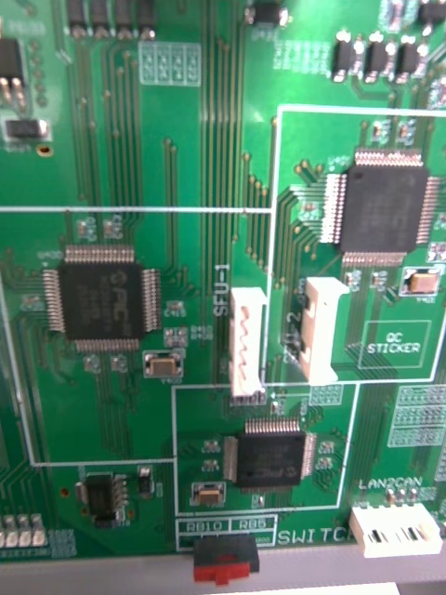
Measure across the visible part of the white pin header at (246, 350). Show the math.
Physical size ≈ 1.4 cm
Edges: (246, 397), (248, 288)
Size in pixels = √((248 − 246)² + (397 − 288)²) = 109 px
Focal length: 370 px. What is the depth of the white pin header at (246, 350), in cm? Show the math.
Distance from the camera = focal length × physical size / size in pixels = 370 × 1.4 / 109 = 4.8 cm
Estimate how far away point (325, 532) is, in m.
0.062
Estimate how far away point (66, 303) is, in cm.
4.5
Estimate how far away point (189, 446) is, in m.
0.054
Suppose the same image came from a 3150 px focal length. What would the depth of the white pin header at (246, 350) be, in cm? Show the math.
Distance from the camera = focal length × physical size / size in pixels = 3150 × 1.4 / 109 = 40.5 cm
